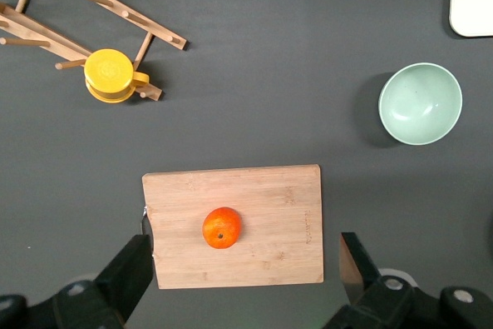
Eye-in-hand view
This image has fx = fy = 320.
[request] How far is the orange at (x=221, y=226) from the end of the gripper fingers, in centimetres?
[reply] 40.9 cm
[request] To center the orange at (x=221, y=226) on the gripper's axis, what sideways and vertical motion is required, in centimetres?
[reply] left 7.0 cm, down 13.4 cm
